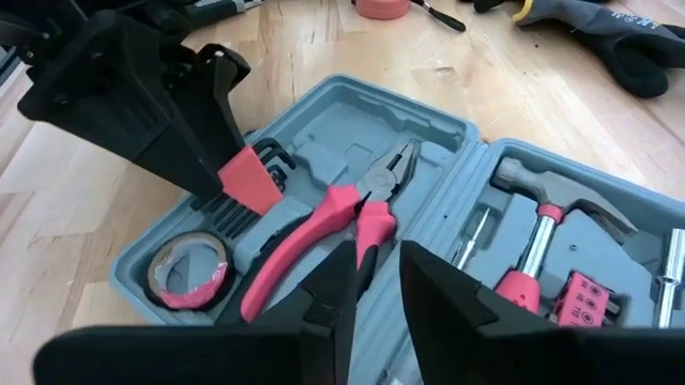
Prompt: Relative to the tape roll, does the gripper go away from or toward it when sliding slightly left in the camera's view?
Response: toward

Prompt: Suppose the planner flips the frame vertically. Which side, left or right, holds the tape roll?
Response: left

